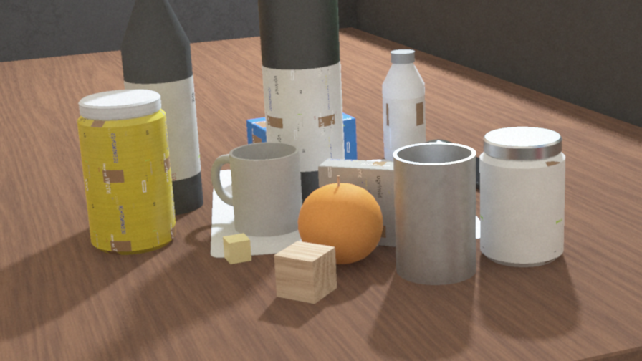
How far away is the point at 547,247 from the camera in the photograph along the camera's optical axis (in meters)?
0.967

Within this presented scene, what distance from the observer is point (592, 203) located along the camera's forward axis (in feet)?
3.751

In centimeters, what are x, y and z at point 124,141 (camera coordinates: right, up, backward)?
(-19.1, 3.8, -101.7)

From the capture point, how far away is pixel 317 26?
3.698 ft

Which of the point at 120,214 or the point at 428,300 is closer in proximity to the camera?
the point at 428,300

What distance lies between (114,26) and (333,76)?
123.0cm

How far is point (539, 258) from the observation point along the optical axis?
38.07 inches

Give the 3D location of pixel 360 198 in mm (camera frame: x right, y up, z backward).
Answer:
(36, -16, -976)

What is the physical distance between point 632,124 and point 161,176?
724 millimetres

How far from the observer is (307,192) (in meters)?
1.175

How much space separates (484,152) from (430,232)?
0.104 metres

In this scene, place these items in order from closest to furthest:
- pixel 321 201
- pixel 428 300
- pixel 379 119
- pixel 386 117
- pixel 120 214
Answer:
pixel 428 300
pixel 321 201
pixel 120 214
pixel 386 117
pixel 379 119

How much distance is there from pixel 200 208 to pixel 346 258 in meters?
0.271

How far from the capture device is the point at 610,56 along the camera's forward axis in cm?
151.9

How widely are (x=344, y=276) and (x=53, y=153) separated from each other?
2.096ft

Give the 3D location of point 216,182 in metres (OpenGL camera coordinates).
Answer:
(-0.113, -0.002, -1.142)

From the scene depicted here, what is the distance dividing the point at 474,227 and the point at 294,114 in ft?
0.934

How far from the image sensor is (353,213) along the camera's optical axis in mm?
965

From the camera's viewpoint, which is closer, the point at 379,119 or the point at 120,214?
the point at 120,214

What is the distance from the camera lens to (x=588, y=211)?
3.663 feet

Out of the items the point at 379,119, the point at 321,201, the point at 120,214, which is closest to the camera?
the point at 321,201

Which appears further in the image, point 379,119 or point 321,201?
point 379,119

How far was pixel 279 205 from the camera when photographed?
1.080 meters
